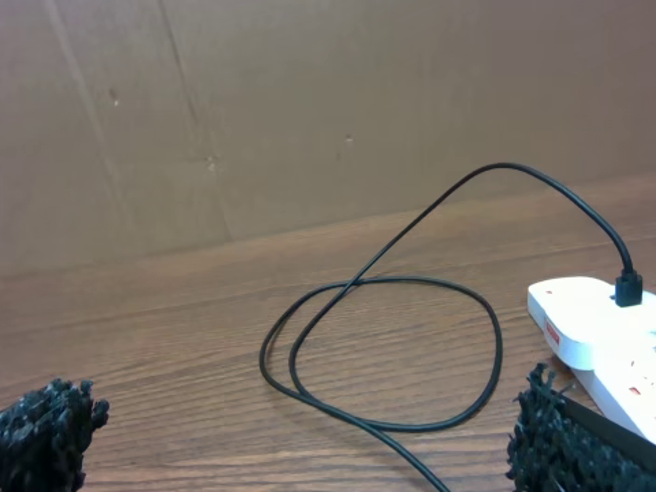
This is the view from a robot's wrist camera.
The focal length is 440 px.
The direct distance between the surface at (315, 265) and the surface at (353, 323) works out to 13.0 cm.
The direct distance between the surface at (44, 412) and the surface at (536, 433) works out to 9.3 cm.
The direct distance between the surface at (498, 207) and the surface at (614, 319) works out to 31.8 cm.
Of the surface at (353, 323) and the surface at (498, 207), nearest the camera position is the surface at (353, 323).
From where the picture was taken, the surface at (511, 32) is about 53.3 cm away.
